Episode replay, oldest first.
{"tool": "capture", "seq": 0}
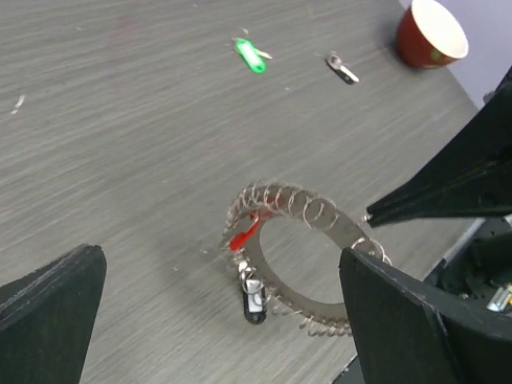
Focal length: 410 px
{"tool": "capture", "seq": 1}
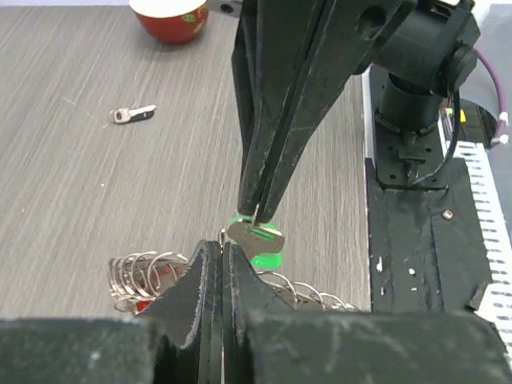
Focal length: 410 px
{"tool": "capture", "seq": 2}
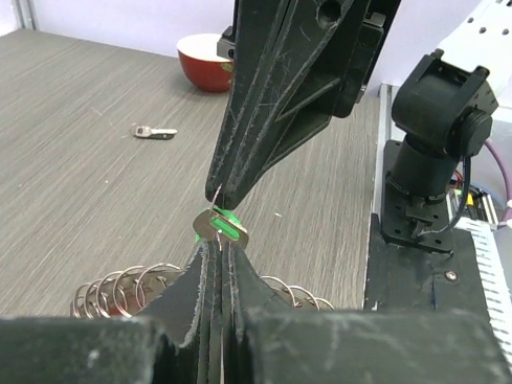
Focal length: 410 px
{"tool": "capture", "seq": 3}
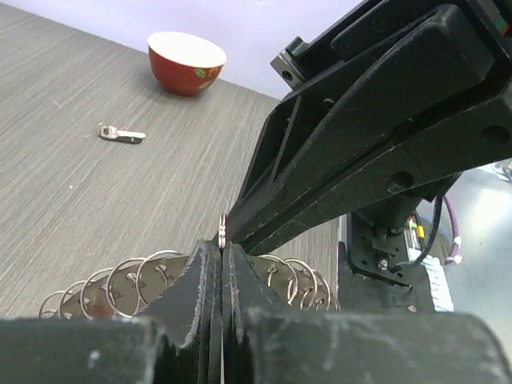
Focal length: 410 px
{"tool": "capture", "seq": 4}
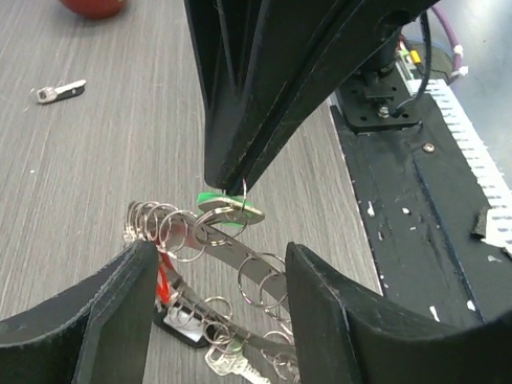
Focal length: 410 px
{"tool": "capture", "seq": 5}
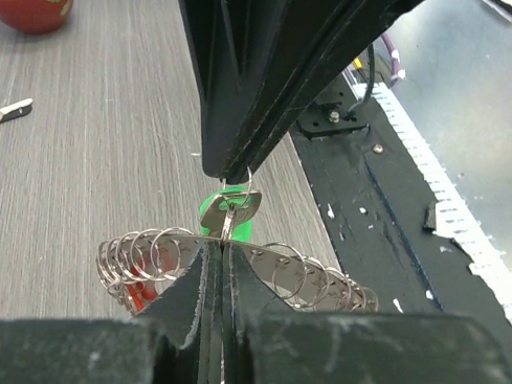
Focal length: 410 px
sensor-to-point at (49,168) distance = 14.6 in.
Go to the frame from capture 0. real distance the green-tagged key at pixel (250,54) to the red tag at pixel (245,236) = 11.1 in.
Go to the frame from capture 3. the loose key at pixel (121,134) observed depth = 19.4 in.
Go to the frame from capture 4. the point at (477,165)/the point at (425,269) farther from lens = The point at (477,165).
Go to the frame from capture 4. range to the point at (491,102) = 16.6 in.
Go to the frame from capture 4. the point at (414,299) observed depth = 11.6 in.
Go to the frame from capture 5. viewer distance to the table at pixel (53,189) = 14.0 in.
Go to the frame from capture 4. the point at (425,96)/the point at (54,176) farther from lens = The point at (425,96).
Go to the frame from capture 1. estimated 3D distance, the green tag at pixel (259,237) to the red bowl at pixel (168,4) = 21.1 in.
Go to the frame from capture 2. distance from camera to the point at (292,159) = 20.6 in.
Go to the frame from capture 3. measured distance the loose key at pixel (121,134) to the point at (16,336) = 19.3 in.
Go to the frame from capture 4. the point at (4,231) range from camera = 12.9 in.
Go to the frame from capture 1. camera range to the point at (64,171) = 18.4 in.
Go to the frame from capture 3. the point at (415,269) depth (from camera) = 18.4 in.
